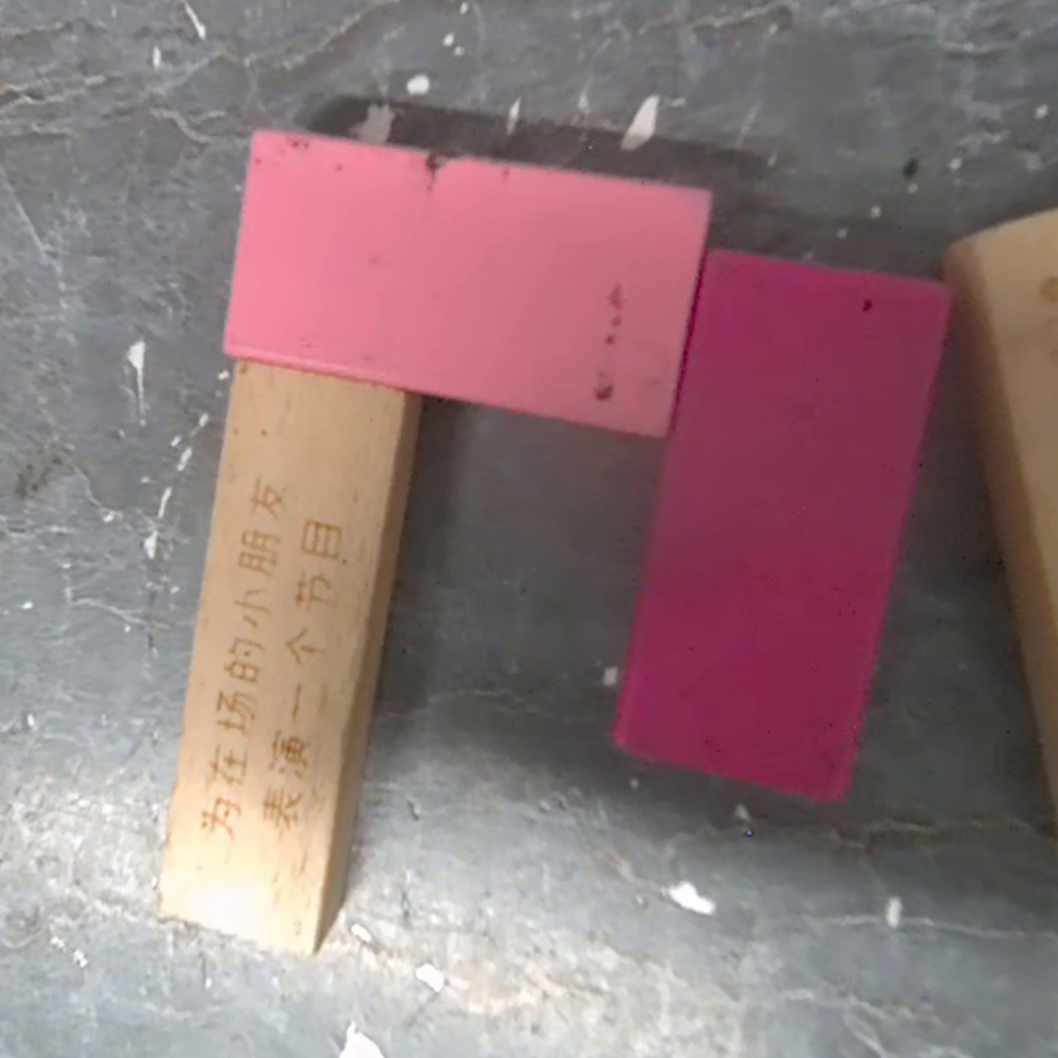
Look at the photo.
Length of the light pink block near (x=468, y=280), in centimetres? Leave out the unit.
Answer: 5.9
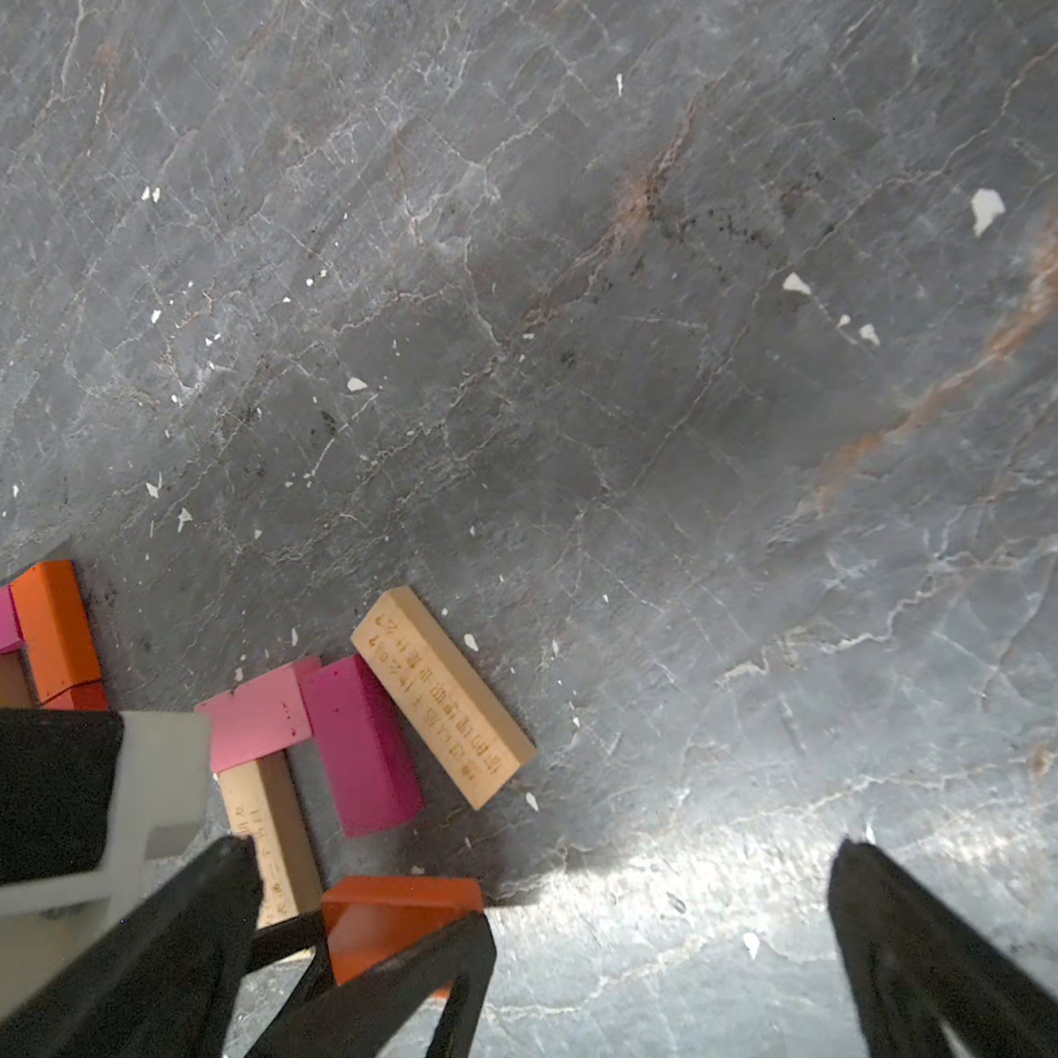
Length of the tan wooden block near (x=481, y=747), in centimetres? Leave out the unit.
Answer: 7.5
